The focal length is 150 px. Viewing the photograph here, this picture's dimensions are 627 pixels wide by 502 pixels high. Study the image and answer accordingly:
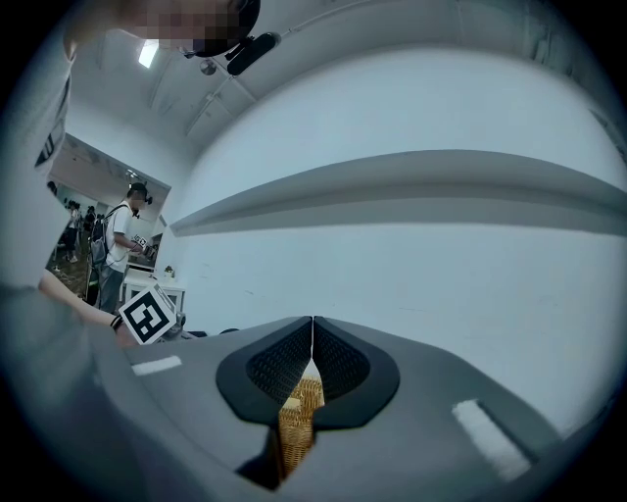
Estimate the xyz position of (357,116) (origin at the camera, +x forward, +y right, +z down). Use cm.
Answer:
(46.6, 16.8, -51.6)

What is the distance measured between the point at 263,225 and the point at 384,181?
62.7cm

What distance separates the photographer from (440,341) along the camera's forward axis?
30.6cm

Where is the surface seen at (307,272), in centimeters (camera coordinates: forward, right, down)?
(57.9, -3.0, 10.5)

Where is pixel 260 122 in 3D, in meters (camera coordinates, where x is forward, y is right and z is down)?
(0.944, -0.439, -0.993)

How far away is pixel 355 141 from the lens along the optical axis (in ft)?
1.411

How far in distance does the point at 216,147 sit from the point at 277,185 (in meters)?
1.668

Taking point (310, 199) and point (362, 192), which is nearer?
point (362, 192)

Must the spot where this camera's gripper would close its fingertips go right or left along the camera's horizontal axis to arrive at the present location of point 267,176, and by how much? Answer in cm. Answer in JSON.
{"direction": "left", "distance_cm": 20.0}

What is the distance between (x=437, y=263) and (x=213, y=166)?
5.919 ft

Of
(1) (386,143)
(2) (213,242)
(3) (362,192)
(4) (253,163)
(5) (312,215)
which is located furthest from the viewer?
(2) (213,242)

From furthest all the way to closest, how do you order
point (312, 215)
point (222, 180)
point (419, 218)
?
point (222, 180), point (312, 215), point (419, 218)

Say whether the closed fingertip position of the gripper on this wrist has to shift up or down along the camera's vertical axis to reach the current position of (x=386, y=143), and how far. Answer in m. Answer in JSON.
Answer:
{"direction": "up", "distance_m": 0.364}

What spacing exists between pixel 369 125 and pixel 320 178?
0.266 meters

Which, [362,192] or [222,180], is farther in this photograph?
[222,180]

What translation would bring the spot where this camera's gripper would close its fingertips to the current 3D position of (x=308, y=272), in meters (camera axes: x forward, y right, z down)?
(0.469, -0.019, 0.051)

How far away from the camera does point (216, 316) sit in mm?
795

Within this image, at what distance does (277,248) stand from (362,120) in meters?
0.650

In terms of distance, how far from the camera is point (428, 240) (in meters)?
0.401

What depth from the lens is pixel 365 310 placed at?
43.9cm

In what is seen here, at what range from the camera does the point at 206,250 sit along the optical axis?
107.2 centimetres

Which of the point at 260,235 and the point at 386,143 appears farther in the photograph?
the point at 260,235

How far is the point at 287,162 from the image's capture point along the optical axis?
1.862 feet

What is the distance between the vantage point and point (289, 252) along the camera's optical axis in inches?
25.44

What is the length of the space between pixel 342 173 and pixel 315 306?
0.489 metres

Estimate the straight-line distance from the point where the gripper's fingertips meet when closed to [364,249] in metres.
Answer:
0.430

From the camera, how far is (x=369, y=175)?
0.472 meters
